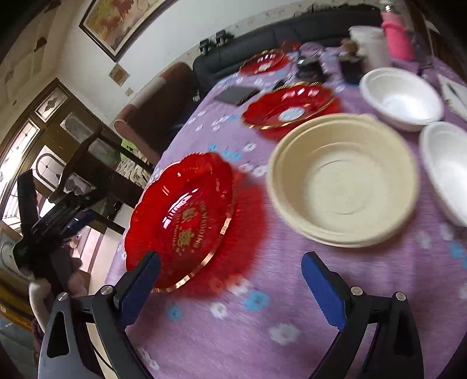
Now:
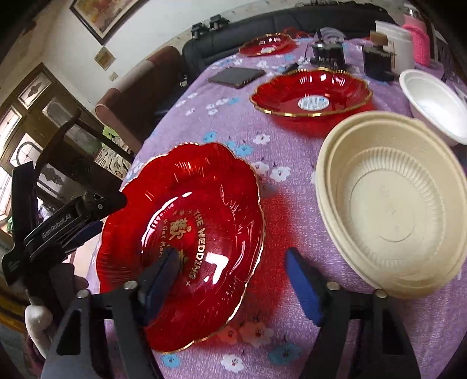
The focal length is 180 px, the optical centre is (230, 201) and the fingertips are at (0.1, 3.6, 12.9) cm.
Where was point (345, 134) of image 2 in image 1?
[297, 137]
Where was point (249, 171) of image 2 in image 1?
[229, 168]
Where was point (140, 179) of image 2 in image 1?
[160, 181]
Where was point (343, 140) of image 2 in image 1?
[295, 142]
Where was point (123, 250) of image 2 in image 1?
[147, 234]
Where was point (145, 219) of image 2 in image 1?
[164, 210]
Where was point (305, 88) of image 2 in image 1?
[287, 102]
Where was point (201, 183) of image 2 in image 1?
[205, 181]
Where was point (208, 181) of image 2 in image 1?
[210, 179]
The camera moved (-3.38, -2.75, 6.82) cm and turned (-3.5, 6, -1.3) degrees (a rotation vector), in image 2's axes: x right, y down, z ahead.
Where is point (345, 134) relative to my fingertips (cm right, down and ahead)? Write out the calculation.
In image 1: (297, 137)
Lens distortion: too large to triangulate
Estimated depth: about 11.4 cm
Right of the camera: about 9.1 cm
Down from the camera: about -5.3 cm
From the fingertips = (right, down, depth) - fingertips = (9.1, -5.3, 11.4) - (0.1, 3.6, 12.9) = (9.0, -8.9, -1.5) cm
If I closed now, would that point be between the fingertips? no
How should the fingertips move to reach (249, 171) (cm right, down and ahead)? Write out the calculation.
In image 1: (229, 168)
Lens distortion: small
Without the rotation = (229, 168) rotated by (3.5, -6, 1.3) degrees = (211, 156)
Disparity in x = 211 - 249 = -38 px
Pixels from centre = 211 - 230 = -19 px
Depth = (focal length * move right - pixels from centre * move ahead) / disparity = (180 * (-3.38) - (-19) * 6.82) / (-38) = (-608.4 - (-129.58)) / (-38) = -478.82 / (-38) = 12.6 cm
Right of the camera = (x - centre x) * depth / focal length = (249 - 230) * 12.6 / 180 = 1.3 cm
Down from the camera = (y - centre y) * depth / focal length = (171 - 201) * 12.6 / 180 = -2.1 cm
From the fingertips = (right, down, depth) - fingertips = (1.3, -2.1, 12.6) - (0.1, 3.6, 12.9) = (1.2, -5.7, -0.3) cm
If I closed now, would that point be between the fingertips? no
